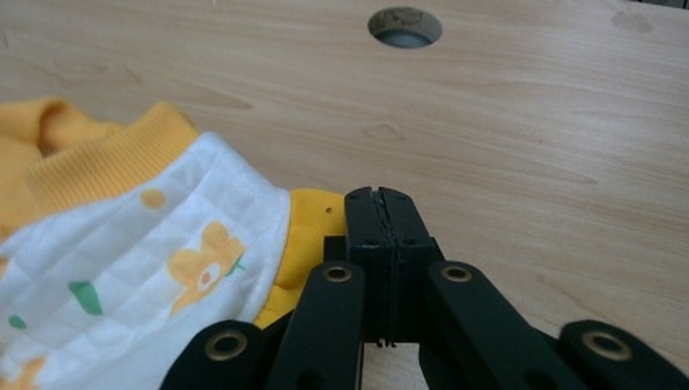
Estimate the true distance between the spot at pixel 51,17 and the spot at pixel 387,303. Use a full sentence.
The vector from the spot at pixel 51,17 to the spot at pixel 387,303 has a length of 30.1 centimeters.
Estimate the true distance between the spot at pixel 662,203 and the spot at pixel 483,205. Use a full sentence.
The vector from the spot at pixel 662,203 to the spot at pixel 483,205 has a length of 8.0 centimeters.
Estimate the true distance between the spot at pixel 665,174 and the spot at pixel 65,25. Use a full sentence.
The vector from the spot at pixel 665,174 to the spot at pixel 65,25 has a length of 36.0 centimeters.
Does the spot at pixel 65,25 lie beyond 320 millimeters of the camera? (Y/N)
N
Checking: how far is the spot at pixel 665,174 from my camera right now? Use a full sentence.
The spot at pixel 665,174 lies at roughly 16.5 centimeters from the camera.
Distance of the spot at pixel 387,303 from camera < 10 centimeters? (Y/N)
Y
